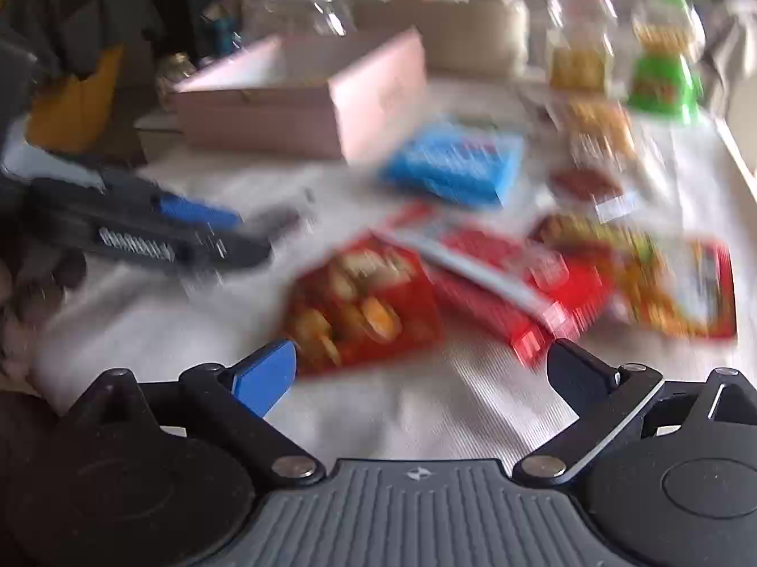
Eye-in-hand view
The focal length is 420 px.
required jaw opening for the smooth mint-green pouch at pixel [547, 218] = not in this picture
